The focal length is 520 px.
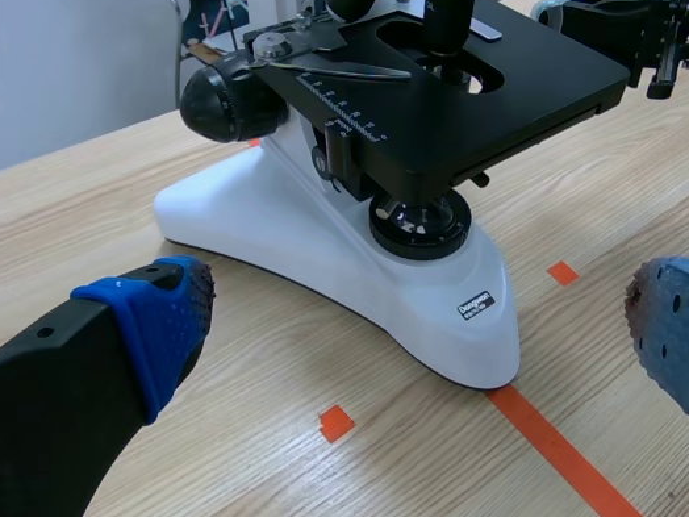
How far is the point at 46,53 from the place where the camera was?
123.0 cm

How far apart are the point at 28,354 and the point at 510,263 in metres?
0.382

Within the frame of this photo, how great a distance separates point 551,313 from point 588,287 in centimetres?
4.3

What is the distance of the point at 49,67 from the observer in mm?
1249

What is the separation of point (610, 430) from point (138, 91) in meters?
1.448

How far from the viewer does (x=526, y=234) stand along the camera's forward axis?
0.431 meters

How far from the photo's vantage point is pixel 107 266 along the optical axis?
1.380 feet

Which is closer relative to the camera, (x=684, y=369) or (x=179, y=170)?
(x=684, y=369)

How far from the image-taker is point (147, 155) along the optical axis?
0.518 metres

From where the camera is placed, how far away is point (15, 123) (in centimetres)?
125.4

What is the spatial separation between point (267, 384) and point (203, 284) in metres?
0.244

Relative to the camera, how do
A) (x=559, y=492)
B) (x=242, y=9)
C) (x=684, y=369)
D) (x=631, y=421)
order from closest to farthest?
(x=684, y=369), (x=559, y=492), (x=631, y=421), (x=242, y=9)

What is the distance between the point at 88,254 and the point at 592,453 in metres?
0.400

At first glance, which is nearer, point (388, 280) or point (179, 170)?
point (388, 280)

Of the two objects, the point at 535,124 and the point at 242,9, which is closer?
the point at 535,124

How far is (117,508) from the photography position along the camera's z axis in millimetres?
294

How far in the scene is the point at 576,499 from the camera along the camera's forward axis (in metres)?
0.284

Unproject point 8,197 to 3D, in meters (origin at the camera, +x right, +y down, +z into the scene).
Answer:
(-0.299, -0.053, 0.481)

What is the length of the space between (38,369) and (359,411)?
0.274m

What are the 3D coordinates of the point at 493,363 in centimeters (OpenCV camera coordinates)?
(9.2, 6.5, 31.2)

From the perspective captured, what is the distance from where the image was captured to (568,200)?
0.458 meters

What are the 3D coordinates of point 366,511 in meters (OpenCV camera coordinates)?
(0.012, 0.144, 0.286)

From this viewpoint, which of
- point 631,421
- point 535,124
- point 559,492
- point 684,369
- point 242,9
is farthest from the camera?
point 242,9
